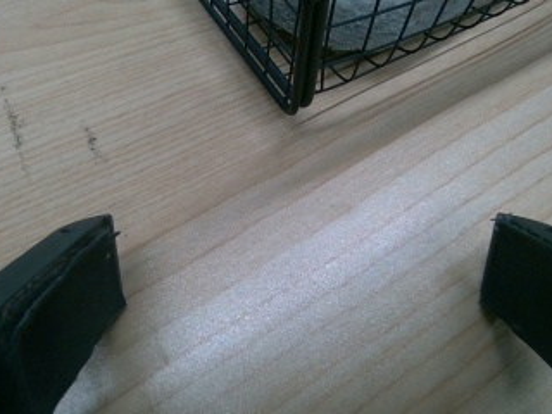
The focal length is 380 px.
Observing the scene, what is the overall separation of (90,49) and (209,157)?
2.66 inches

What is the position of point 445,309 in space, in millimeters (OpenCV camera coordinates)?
(43, 26, 97)

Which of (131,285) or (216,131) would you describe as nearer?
(131,285)

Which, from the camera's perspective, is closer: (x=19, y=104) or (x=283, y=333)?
(x=283, y=333)

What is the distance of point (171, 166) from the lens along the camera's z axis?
0.114 m

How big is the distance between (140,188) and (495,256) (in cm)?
9.4

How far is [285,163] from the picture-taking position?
116mm

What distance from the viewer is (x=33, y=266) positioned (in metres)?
0.060

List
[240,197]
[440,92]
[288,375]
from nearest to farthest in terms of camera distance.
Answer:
[288,375] → [240,197] → [440,92]

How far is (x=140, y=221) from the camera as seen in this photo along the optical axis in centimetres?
10.6

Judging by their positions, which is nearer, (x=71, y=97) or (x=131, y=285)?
(x=131, y=285)

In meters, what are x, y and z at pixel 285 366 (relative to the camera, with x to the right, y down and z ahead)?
(0.002, 0.038, 0.090)

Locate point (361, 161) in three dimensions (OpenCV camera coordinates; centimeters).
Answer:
(2.6, -1.4, 11.7)

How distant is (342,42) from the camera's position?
0.428 ft

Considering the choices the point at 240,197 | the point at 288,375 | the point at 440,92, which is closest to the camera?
the point at 288,375

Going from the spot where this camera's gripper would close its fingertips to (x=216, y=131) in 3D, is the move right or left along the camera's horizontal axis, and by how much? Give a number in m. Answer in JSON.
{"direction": "left", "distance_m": 0.024}

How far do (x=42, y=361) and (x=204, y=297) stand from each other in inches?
1.66

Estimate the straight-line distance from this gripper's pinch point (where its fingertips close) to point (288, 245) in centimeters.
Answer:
1.1

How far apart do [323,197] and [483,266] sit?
0.153ft

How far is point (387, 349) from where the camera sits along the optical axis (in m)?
0.092

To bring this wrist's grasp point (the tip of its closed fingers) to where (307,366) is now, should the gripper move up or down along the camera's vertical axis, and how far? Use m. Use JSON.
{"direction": "down", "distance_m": 0.031}

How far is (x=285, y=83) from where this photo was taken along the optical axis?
4.75 inches

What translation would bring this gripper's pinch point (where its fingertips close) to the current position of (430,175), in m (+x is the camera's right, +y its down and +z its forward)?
(0.042, -0.017, 0.001)

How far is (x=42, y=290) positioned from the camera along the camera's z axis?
0.192ft

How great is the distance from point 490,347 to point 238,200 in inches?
2.95

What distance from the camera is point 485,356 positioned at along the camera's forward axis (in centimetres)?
9.2

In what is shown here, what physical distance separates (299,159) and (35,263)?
77mm
